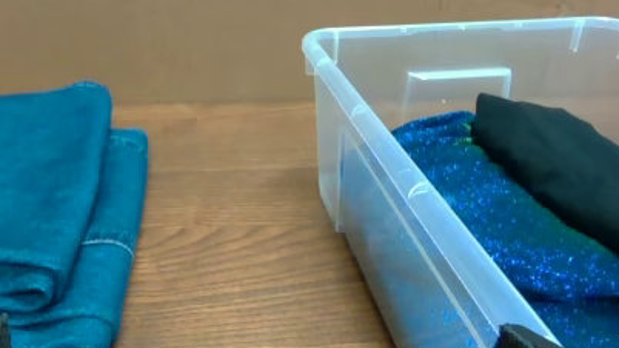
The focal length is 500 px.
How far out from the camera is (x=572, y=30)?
0.44 metres

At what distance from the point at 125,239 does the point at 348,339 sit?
0.16m

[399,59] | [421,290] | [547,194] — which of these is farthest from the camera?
[399,59]

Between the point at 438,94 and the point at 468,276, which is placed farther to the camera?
the point at 438,94

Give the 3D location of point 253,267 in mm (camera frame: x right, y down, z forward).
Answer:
(-41, 66, 357)

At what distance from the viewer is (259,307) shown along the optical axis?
0.33 meters

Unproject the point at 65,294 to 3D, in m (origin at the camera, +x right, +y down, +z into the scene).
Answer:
(-0.141, 0.070, 0.275)

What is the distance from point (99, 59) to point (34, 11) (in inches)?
3.34

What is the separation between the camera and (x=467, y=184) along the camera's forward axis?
0.34 meters

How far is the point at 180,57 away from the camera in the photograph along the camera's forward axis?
1.873ft

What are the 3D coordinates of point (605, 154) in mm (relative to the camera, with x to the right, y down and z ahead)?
(194, -13, 353)

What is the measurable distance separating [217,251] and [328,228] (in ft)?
0.30

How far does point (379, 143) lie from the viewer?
26.0cm

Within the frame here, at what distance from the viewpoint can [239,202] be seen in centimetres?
42.4

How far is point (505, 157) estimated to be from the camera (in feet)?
1.17

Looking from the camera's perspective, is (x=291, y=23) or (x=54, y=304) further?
(x=291, y=23)

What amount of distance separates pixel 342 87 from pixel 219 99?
1.068ft

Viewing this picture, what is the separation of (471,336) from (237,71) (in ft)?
1.50

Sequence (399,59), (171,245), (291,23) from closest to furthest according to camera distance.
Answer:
(171,245)
(399,59)
(291,23)

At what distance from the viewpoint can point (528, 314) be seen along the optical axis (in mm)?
164

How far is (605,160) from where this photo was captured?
346mm

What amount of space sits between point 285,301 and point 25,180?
21.0cm

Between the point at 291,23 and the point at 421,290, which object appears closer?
the point at 421,290
